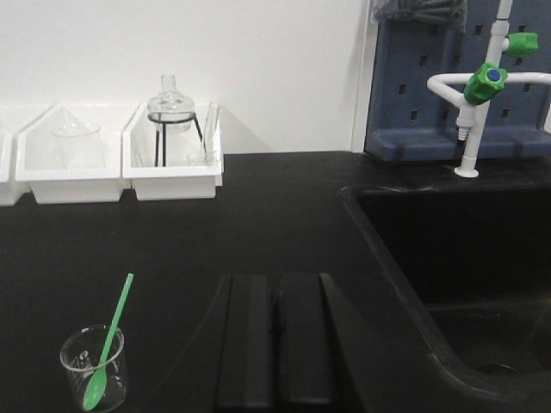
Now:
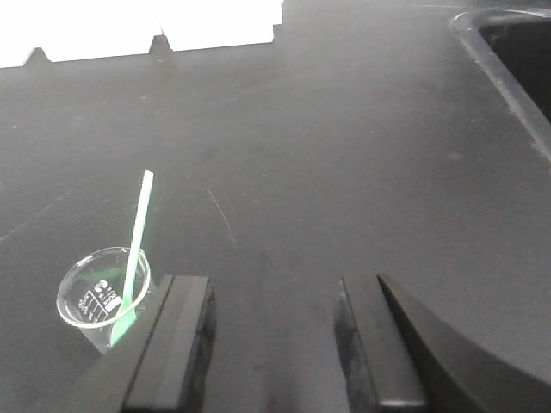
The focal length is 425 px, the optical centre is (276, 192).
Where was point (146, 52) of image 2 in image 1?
[117, 200]
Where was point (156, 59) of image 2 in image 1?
[124, 206]
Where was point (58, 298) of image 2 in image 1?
[62, 351]
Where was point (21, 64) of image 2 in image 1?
[13, 204]
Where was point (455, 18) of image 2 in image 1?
[342, 189]
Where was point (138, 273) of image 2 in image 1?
[115, 342]
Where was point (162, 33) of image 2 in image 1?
[131, 187]
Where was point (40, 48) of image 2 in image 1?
[29, 193]
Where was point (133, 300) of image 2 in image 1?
[108, 358]
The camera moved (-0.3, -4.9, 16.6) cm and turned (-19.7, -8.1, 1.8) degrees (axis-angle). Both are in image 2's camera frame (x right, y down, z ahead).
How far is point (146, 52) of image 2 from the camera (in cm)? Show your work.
Match in image 1: (117, 200)
Lens distortion: small
With the camera's turn undone = (117, 200) rotated by (19.7, 8.1, -1.8) degrees = (175, 56)
Disparity in x = 175 - 146 = 29 px
Pixels from centre = 175 - 276 = -101 px
Depth = (focal length * move right - pixels from centre * move ahead) / disparity = (425 * (-0.3) - (-101) * 16.6) / 29 = (-127.5 - (-1676.6)) / 29 = 1549.1 / 29 = 53.4 cm
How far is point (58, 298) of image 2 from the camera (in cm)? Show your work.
Match in image 1: (62, 351)
Lens distortion: small
With the camera's turn undone = (62, 351) rotated by (19.7, 8.1, -1.8) degrees = (146, 199)
Disparity in y = 199 - 298 = -99 px
Pixels from centre = 199 - 192 = 7 px
Depth = (focal length * move down - pixels from centre * move ahead) / disparity = (425 * (-4.9) - 7 * 16.6) / (-99) = (-2082.5 - 116.2) / (-99) = -2198.7 / (-99) = 22.2 cm
